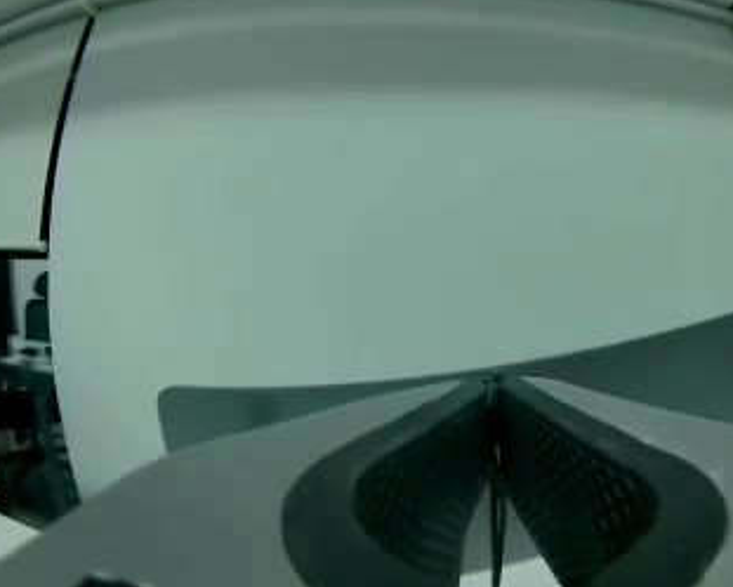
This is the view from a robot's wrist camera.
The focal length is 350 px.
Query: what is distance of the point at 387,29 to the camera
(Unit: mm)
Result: 576
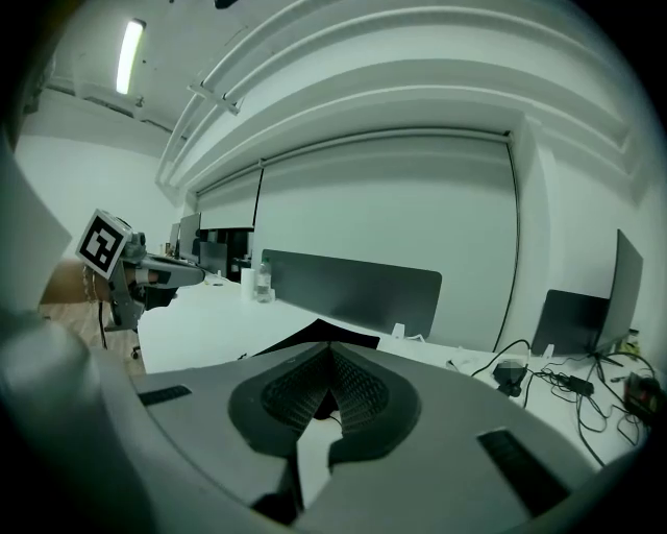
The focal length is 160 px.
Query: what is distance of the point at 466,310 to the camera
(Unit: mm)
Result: 607
